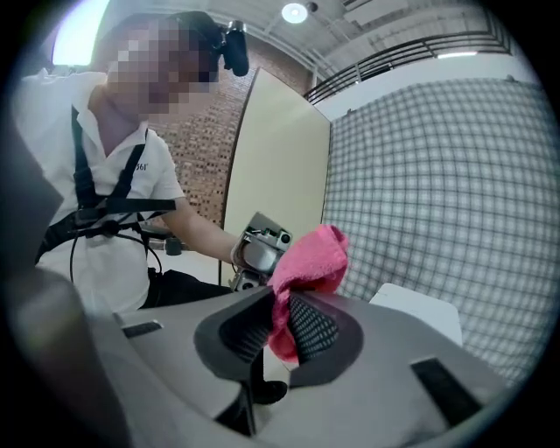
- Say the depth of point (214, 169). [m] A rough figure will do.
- Measured from the camera, point (214, 169) is 1.93 m away.
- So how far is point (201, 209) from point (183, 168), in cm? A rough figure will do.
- As the crow flies, point (201, 209) to point (183, 168) is 70 cm.
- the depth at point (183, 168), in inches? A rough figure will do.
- In camera coordinates, point (183, 168) has a depth of 65 in.
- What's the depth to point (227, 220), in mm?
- The z-distance from the camera to point (227, 220) is 683 mm.
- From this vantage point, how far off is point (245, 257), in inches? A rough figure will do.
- Looking through the camera, point (245, 257) is about 8 in away.
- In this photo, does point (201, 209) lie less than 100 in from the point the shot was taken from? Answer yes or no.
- yes
